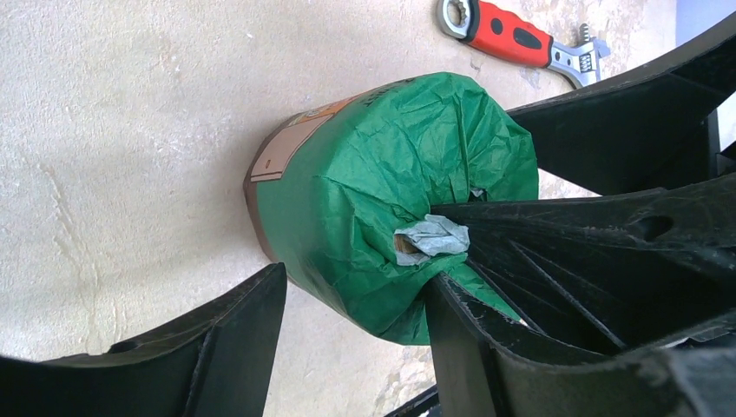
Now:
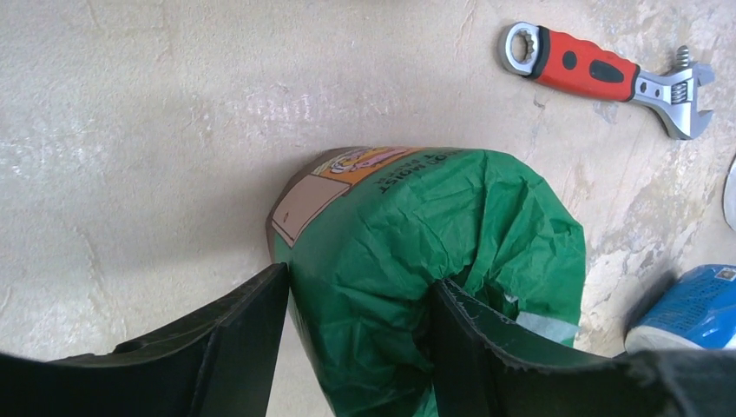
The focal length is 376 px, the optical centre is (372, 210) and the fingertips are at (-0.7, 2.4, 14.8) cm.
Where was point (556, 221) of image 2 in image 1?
[509, 127]
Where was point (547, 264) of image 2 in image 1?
[504, 160]
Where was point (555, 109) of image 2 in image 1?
[488, 72]
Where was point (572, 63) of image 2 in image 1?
[499, 29]
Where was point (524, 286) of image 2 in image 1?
[486, 179]
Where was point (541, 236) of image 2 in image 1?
[498, 136]
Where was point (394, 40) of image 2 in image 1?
[346, 0]
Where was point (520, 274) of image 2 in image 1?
[482, 170]
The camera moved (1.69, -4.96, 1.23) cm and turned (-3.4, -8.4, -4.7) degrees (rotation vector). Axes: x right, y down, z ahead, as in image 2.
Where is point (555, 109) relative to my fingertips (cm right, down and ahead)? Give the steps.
Same point in image 1: (488, 72)
Lens distortion: small
Without the rotation = (488, 72) rotated by (3.4, 8.4, 4.7) degrees = (569, 50)
Shift in y = 50 - 109 = -59 px
Pixels from centre = 50 - 210 = -160 px
Depth = (focal length * move down - pixels from centre * move ahead) / shift = (376 * (-4.96) - (-160) * 1.23) / (-59) = (-1864.96 - (-196.8)) / (-59) = -1668.16 / (-59) = 28.3 cm
Right of the camera = (x - centre x) * depth / focal length = (555 - 372) * 28.3 / 376 = 13.8 cm
Down from the camera = (y - centre y) * depth / focal length = (109 - 210) * 28.3 / 376 = -7.6 cm
Offset = (right, down, depth) - fingertips = (13.8, -7.6, 28.3) - (-0.7, 2.4, 14.8) = (14.5, -10.0, 13.5) cm
Between the fingers? no
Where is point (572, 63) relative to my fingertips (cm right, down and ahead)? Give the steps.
Same point in image 1: (499, 29)
Lens distortion: small
Without the rotation = (499, 29) rotated by (3.4, 8.4, 4.7) degrees = (587, 2)
Shift in y = 2 - 63 = -61 px
Pixels from centre = 2 - 210 = -208 px
Depth = (focal length * move down - pixels from centre * move ahead) / shift = (376 * (-4.96) - (-208) * 1.23) / (-61) = (-1864.96 - (-255.84)) / (-61) = -1609.12 / (-61) = 26.4 cm
Right of the camera ≈ 14.2 cm
Down from the camera ≈ -10.4 cm
Offset = (right, down, depth) - fingertips = (14.2, -10.4, 26.4) - (-0.7, 2.4, 14.8) = (14.9, -12.8, 11.6) cm
Between the fingers? no
